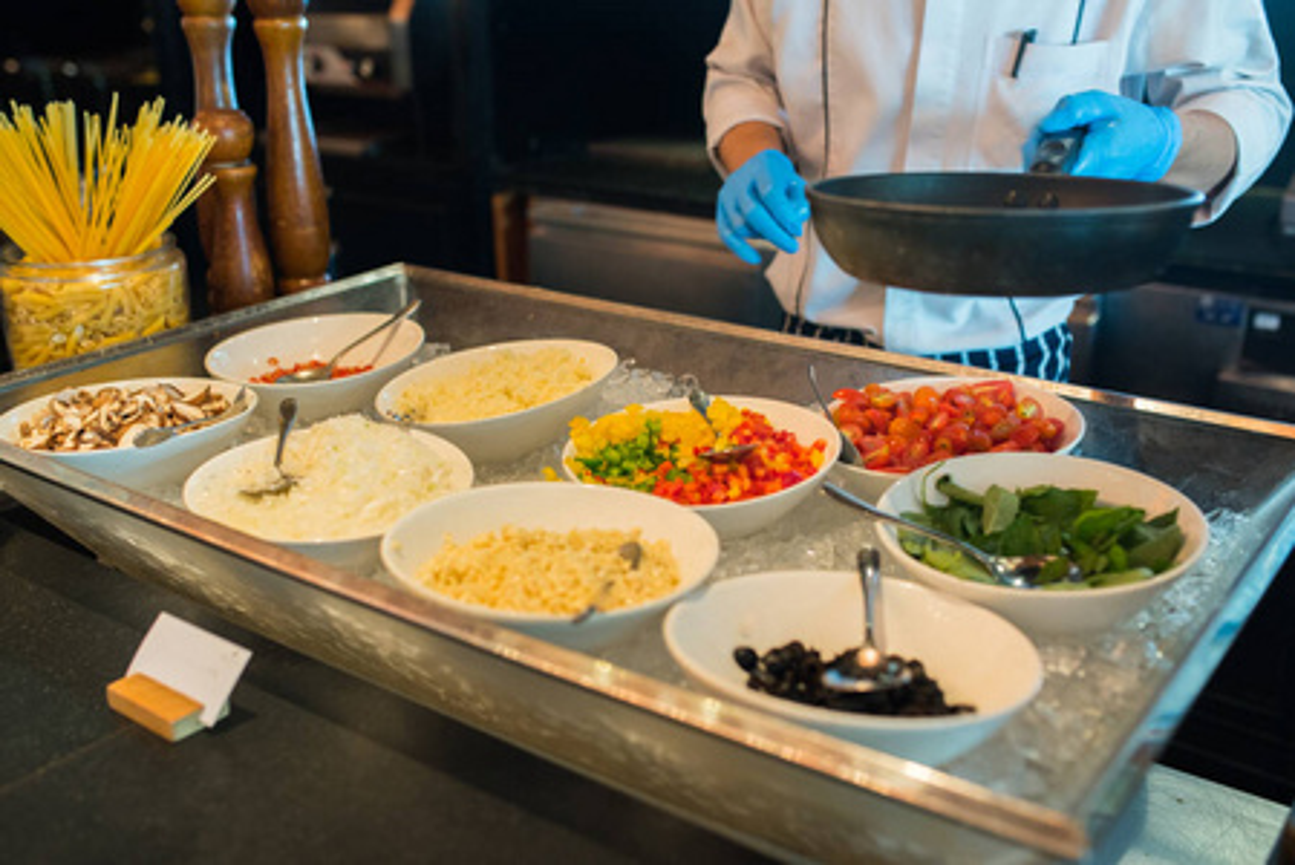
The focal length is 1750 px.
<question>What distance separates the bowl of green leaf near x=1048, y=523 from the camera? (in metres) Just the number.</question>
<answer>1.175</answer>
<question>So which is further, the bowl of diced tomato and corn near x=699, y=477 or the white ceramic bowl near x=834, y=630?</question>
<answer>bowl of diced tomato and corn</answer>
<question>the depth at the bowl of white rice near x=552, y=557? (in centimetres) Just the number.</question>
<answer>112.0</answer>
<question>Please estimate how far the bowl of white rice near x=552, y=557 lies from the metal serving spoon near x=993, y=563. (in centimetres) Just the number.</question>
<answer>27.9</answer>
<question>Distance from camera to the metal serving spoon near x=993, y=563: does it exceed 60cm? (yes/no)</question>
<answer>Yes.</answer>
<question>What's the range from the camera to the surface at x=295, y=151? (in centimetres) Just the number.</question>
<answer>165.7</answer>
